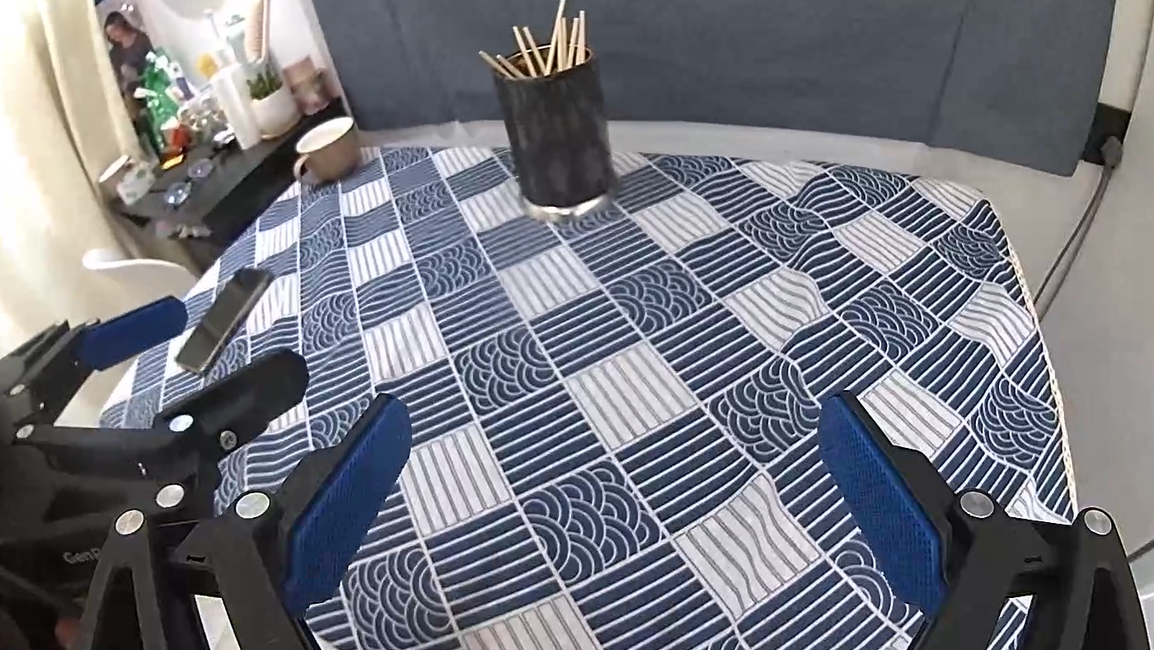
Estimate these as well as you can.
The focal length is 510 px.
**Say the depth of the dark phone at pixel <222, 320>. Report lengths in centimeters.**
47.2 cm

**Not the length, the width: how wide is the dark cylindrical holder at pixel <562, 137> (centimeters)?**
9.8 cm

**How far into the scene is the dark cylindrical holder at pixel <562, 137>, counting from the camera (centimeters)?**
48.3 cm

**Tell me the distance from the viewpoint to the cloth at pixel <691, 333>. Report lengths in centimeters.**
40.4 cm

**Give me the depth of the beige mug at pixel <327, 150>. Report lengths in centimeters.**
65.1 cm

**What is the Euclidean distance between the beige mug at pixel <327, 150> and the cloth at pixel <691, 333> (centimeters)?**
58.0 cm

